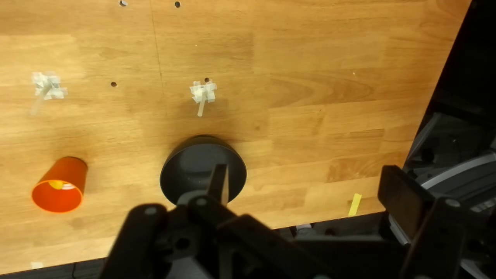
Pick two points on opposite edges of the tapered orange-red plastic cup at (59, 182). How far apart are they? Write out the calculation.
Real size ≈ 7.5 cm
Edges: (47, 172), (81, 201)
Apparent size = √((81 − 47)² + (201 − 172)²) = 45 px
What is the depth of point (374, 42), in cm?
55.7
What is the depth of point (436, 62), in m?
0.61
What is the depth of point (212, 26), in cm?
47.6
